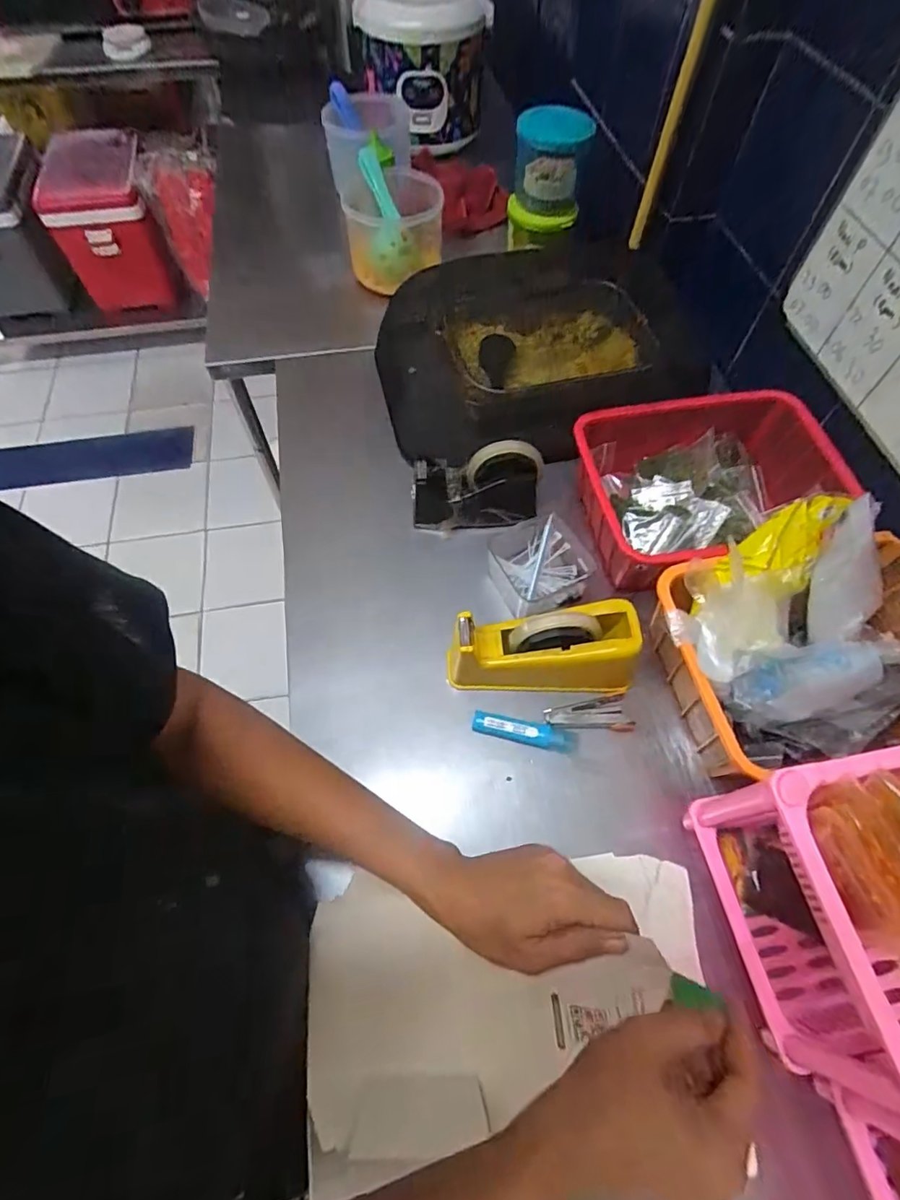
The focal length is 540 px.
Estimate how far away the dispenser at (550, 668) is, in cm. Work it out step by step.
Opposite edges: (449, 645), (642, 645)
Real size ≈ 20.4 cm
Size in pixels = 642 - 449 = 193 px
Depth = focal length · real size / size in pixels = 540 · 20.4 / 193 = 57.1 cm
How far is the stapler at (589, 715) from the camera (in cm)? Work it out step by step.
Opposite edges: (543, 719), (626, 713)
Real size ≈ 8.8 cm
Size in pixels = √((626 - 543)² + (719 - 713)²) = 83 px
Depth = focal length · real size / size in pixels = 540 · 8.8 / 83 = 57.3 cm
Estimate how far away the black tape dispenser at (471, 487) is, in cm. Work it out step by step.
Opposite edges: (412, 488), (540, 476)
Real size ≈ 16.1 cm
Size in pixels = √((540 - 412)² + (488 - 476)²) = 129 px
Depth = focal length · real size / size in pixels = 540 · 16.1 / 129 = 67.4 cm
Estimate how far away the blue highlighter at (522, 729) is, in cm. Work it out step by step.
Opposite edges: (472, 721), (573, 742)
Real size ≈ 11.0 cm
Size in pixels = √((573 - 472)² + (742 - 721)²) = 103 px
Depth = focal length · real size / size in pixels = 540 · 11.0 / 103 = 57.7 cm
